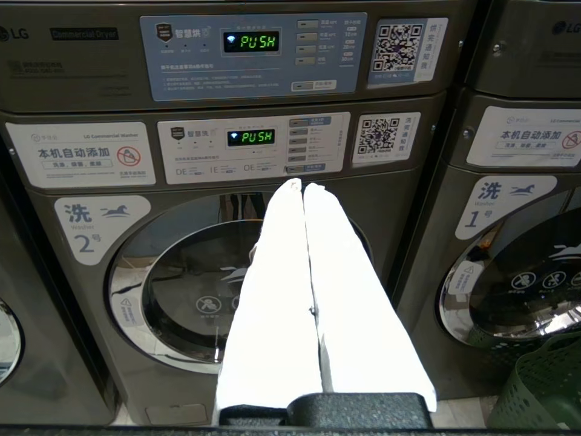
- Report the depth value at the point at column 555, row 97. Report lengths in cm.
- 62.4cm.
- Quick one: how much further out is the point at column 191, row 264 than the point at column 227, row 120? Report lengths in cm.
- 19.0cm.
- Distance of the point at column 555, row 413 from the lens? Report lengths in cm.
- 128.5cm.
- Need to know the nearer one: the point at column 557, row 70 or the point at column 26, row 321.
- The point at column 557, row 70.
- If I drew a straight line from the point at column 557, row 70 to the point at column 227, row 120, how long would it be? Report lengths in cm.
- 48.2cm.
